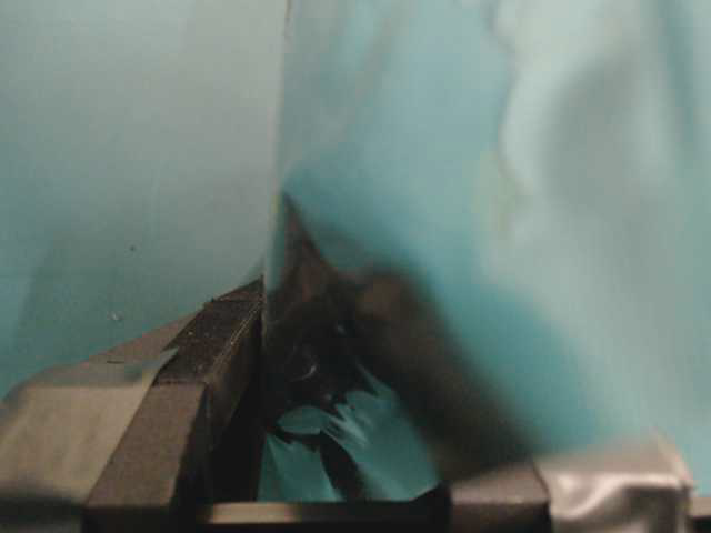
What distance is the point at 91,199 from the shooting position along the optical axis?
153mm

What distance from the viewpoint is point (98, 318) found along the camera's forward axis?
0.474 feet

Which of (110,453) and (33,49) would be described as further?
(33,49)

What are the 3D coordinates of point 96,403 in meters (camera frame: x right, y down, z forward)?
(-0.027, 0.016, 0.077)

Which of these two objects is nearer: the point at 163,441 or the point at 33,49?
the point at 163,441

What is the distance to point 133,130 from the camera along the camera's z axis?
16.0cm

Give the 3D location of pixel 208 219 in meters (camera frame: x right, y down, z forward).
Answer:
(-0.029, -0.009, 0.154)

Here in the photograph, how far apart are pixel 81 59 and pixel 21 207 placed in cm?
3.9

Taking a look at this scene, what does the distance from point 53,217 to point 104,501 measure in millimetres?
101

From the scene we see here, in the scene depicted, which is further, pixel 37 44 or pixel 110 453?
pixel 37 44

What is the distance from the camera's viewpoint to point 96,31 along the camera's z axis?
16.9 cm

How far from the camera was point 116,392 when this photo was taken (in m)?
0.080

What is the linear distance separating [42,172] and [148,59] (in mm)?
37

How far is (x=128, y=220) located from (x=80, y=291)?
0.060 feet

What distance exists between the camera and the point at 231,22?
17.3cm

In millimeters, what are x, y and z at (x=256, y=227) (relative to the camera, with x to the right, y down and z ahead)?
(-19, -8, 154)

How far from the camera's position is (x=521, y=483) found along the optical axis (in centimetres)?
7.1

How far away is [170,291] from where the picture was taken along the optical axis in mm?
148

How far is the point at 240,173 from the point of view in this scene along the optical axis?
15.9 cm

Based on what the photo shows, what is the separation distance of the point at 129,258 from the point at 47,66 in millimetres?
53

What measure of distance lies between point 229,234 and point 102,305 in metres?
0.030
